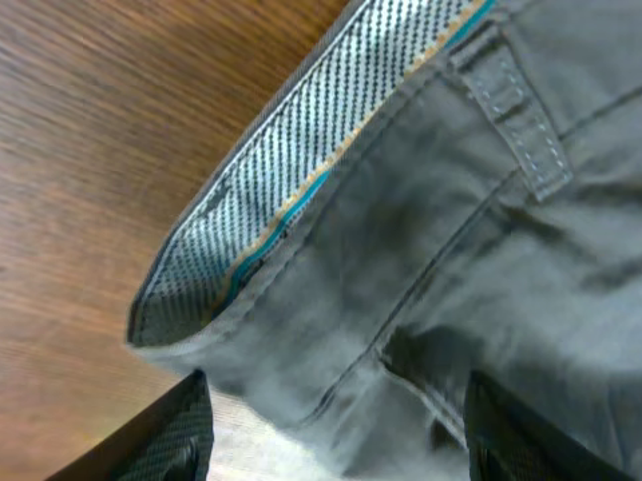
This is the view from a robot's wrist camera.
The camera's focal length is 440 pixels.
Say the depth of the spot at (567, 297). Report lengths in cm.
12.5 centimeters.
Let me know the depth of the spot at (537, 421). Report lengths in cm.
6.8 centimeters.
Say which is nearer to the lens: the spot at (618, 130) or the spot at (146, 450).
The spot at (146, 450).
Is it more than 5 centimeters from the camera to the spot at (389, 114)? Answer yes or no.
Yes.
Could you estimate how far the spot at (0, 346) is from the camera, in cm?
12.9 centimeters.
